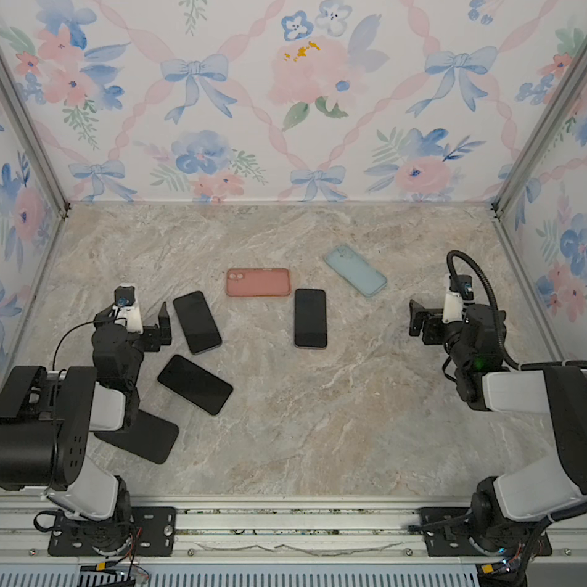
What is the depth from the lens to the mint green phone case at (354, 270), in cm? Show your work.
Edges: (328, 249), (381, 290)
Actual size ~ 15.9 cm
Size in the image = sqrt((381 - 328)**2 + (290 - 249)**2) = 67 px
Focal length ~ 460 px
Depth = focal length * actual size / size in the image = 460 * 15.9 / 67 = 109.2 cm
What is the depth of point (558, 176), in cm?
105.8
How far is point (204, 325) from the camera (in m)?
0.998
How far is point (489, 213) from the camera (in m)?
1.251
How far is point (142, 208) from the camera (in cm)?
122.9
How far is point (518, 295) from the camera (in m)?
1.067
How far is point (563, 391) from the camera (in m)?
0.498
